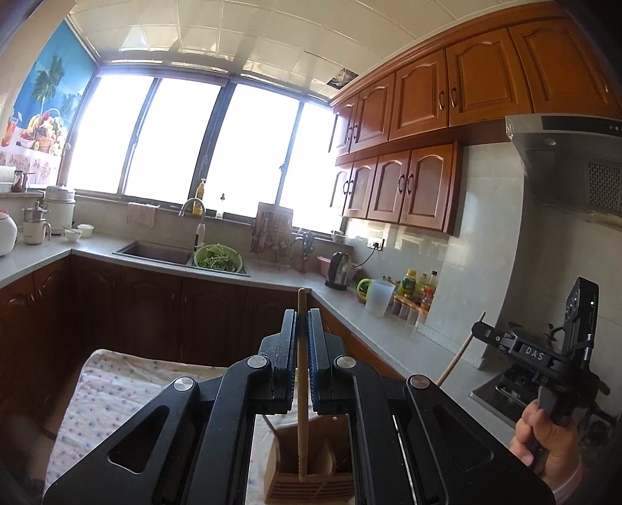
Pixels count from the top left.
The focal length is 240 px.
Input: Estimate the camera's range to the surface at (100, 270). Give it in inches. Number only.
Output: 37.1
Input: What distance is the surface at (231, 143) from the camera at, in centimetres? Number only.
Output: 175.3
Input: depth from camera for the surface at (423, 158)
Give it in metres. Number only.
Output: 1.022
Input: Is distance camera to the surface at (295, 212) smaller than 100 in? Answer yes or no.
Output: Yes.
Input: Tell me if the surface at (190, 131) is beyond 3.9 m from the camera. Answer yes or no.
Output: No.
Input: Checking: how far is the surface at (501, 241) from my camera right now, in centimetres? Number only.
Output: 65.5
